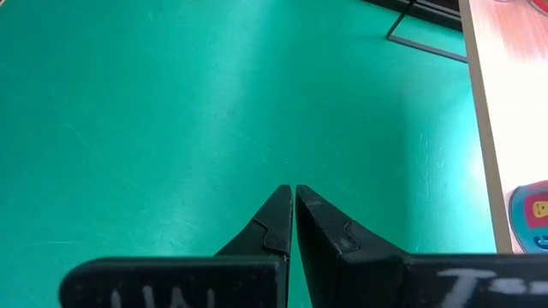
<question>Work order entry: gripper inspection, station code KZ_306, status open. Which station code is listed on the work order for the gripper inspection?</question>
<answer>The station code listed is KZ_306.</answer>
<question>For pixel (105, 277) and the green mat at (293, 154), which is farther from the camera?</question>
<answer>The green mat at (293, 154)</answer>
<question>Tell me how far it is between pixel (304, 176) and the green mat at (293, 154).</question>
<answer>3.0cm</answer>
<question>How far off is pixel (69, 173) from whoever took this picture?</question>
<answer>27.9cm</answer>
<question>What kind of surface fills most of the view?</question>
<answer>A smooth, shiny green surface</answer>
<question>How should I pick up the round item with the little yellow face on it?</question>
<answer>Grasp it gently by its outer edges and lift it clear of the wooden surface it sits on.</answer>
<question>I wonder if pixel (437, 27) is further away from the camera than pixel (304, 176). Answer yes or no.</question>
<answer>Yes</answer>
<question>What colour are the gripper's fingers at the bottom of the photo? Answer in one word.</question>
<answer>Black</answer>
